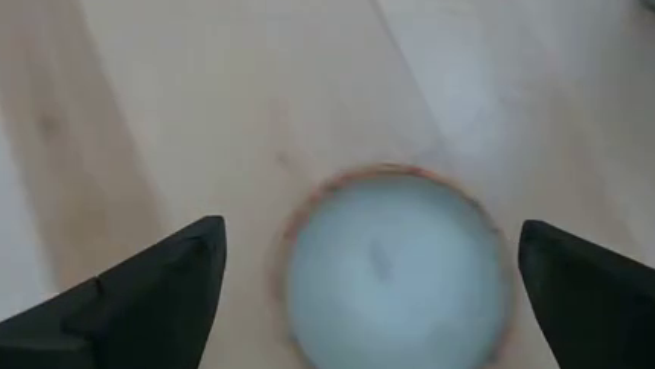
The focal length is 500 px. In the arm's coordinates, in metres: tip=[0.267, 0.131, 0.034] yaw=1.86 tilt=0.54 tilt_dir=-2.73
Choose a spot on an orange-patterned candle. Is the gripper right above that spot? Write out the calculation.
Orange-patterned candle: pixel (396, 282)
Going straight down, the gripper lands at: (373, 239)
Offset right in the image ≈ 0.006 m
Offset up in the image ≈ -0.011 m
Image right, in the arm's axes = (cos(yaw), sin(yaw)) = (cos(1.86), sin(1.86)) = (-0.285, 0.958)
Image up, in the arm's axes = (-sin(yaw), cos(yaw)) = (-0.958, -0.285)
Move = offset right × image right + offset up × image up = 0.006 × (-0.285, 0.958) + (-0.011) × (-0.958, -0.285) = (0.009, 0.009) m
Target = tip + move = (0.267, 0.131) + (0.009, 0.009) = (0.276, 0.140) m
Length of the move = √(0.009² + 0.009²) = 0.013 m
Lined up (within 0.02 m)? 0.013 < 0.02, so yes
